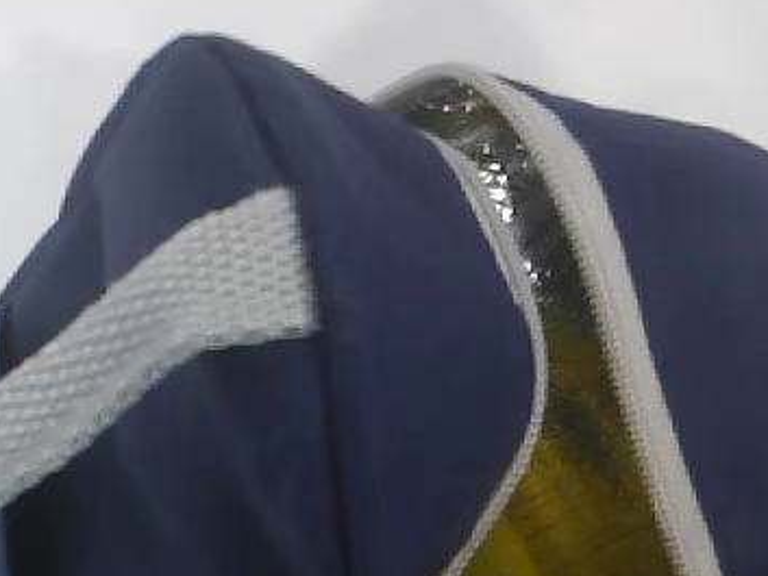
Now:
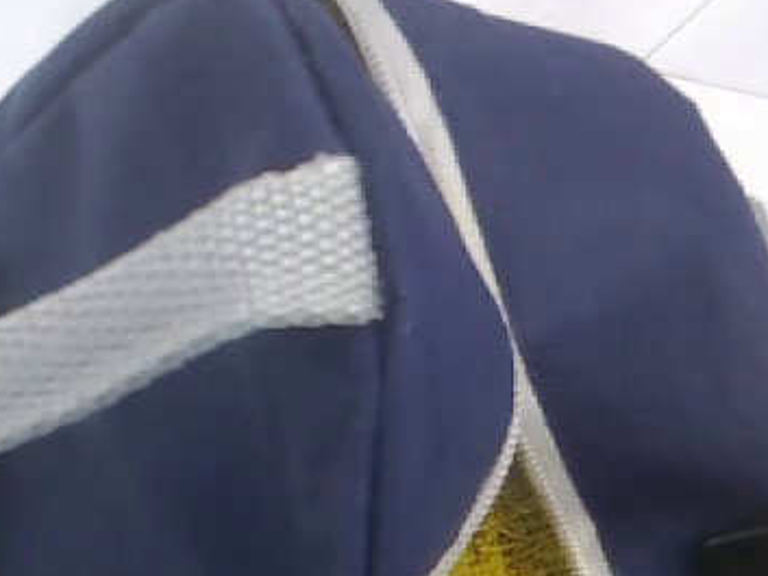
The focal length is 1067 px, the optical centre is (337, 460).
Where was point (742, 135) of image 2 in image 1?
out of view
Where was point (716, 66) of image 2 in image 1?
out of view
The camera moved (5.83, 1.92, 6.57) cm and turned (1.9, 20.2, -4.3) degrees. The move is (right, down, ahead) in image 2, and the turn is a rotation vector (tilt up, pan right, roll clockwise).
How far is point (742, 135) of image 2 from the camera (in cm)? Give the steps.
Same point in image 1: out of view, so can't triangulate
Depth ~ 75.2 cm
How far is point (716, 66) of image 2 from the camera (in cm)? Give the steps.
Same point in image 1: out of view, so can't triangulate
Depth ~ 71.2 cm
